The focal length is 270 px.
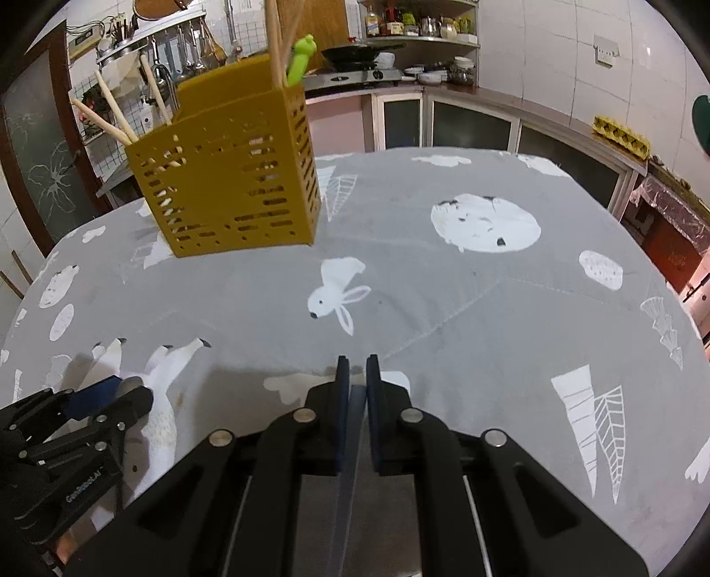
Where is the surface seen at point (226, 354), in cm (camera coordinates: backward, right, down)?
(-15.9, -8.3, 4.1)

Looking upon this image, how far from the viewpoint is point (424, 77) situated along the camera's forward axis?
1.145 meters

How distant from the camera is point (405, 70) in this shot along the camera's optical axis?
1369mm

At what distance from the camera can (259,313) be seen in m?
0.181

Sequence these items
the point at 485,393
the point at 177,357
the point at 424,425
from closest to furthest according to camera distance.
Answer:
the point at 424,425 → the point at 485,393 → the point at 177,357

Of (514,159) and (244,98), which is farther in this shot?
(514,159)

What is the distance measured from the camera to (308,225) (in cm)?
21.8

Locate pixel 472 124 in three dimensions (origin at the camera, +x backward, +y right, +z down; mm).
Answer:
(-1020, 543, -777)

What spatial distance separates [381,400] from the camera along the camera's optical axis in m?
0.087

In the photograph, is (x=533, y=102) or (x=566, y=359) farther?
(x=533, y=102)

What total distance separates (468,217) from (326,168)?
7.12 inches

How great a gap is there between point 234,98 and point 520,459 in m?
0.307

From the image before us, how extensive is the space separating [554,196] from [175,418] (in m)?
0.438

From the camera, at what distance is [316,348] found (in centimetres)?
16.0

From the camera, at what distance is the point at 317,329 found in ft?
0.553

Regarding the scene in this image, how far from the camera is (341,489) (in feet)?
0.343

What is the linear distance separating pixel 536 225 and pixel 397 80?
1.290 meters
